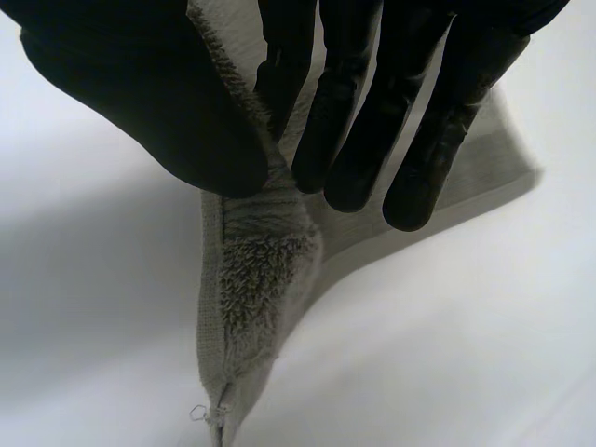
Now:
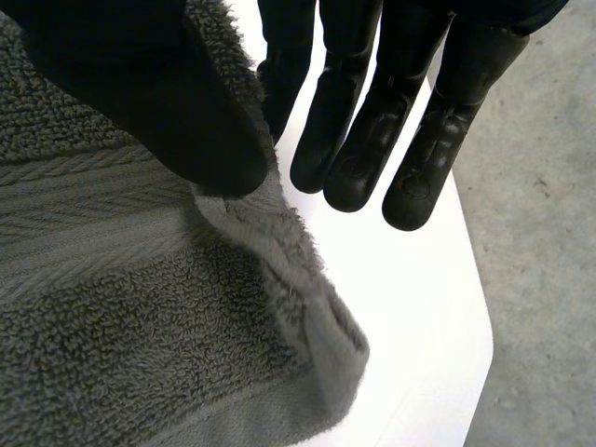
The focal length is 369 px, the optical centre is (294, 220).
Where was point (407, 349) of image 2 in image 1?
out of view
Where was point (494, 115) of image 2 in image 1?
out of view
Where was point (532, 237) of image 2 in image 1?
out of view
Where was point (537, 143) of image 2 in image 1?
out of view
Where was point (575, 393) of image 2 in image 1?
out of view
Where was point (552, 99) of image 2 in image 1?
out of view
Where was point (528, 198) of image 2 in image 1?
out of view
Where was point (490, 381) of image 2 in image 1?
out of view
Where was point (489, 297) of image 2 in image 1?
out of view
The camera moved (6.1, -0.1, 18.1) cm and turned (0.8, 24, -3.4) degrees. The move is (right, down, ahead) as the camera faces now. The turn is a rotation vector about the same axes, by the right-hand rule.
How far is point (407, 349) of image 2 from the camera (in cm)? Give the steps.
In image 1: out of view, so can't triangulate
Depth ~ 35.7 cm
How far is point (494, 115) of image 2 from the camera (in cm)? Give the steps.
In image 1: out of view, so can't triangulate
Depth ~ 50.3 cm
